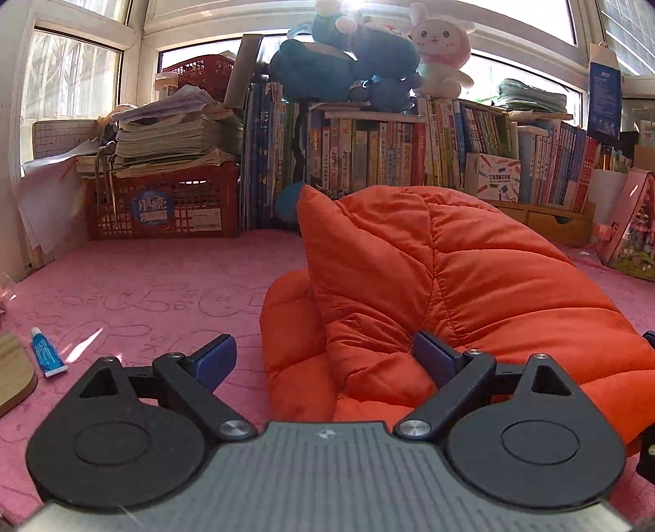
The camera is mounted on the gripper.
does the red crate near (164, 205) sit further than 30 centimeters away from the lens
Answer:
yes
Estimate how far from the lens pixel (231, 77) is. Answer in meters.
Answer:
I'd say 0.455 meters.
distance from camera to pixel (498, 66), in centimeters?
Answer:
The depth is 62.2 centimeters.
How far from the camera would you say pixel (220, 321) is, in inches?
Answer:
Its depth is about 11.0 inches.
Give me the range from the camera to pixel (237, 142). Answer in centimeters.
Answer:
Approximately 53.2 centimeters.
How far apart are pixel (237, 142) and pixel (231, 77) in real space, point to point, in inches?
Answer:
About 5.1 inches, straight-line.
